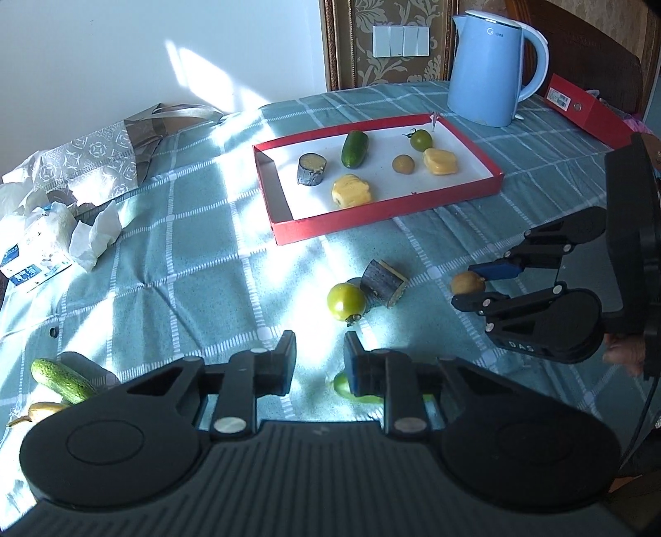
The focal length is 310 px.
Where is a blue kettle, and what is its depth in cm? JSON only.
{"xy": [492, 62], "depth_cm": 42.0}
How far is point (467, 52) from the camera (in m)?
0.44
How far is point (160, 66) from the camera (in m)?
0.56
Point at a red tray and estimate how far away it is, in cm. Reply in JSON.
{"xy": [384, 215], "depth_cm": 34.5}
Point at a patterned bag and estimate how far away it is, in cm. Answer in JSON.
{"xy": [95, 157], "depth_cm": 38.6}
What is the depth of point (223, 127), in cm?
53.9
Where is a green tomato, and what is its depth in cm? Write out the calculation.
Location: (346, 302)
Edges: (326, 302), (367, 302)
Apparent size = 367 - 326 = 41 px
Real size ≈ 3.6 cm
Distance from the camera = focal length × real size / apparent size = 310 × 3.6 / 41 = 27.2 cm
